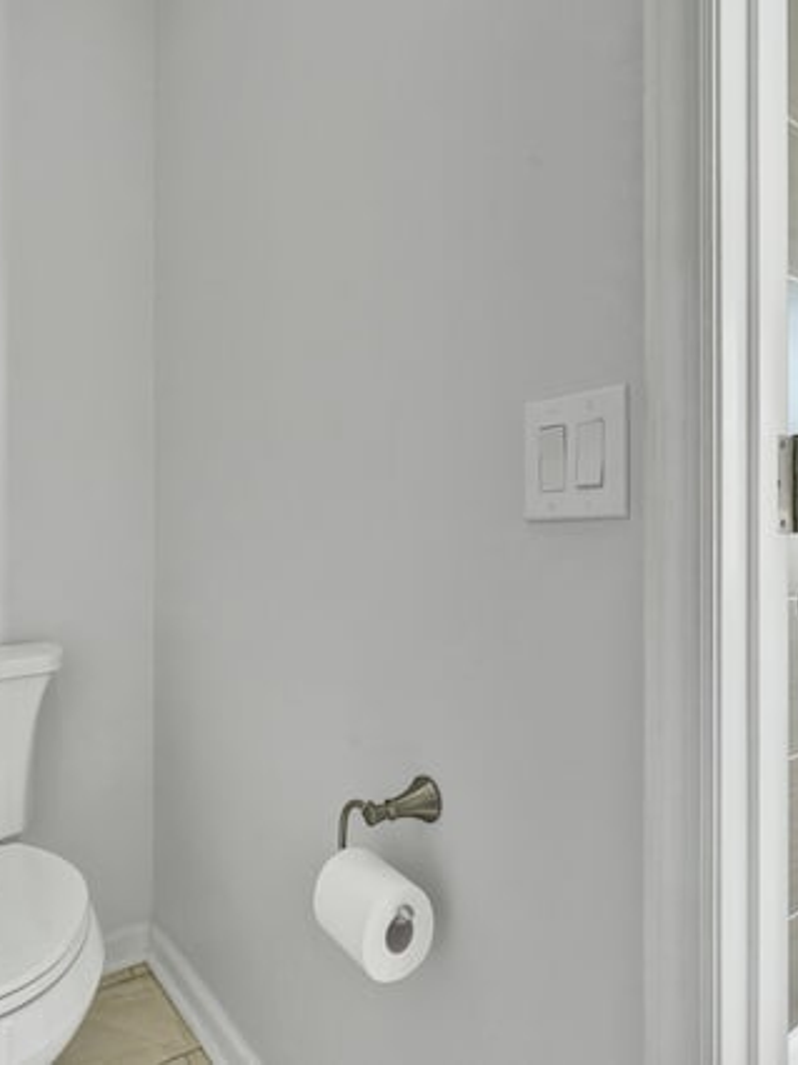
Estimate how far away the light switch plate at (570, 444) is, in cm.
71.6
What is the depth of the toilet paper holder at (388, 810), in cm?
90.4
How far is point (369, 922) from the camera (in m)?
0.870
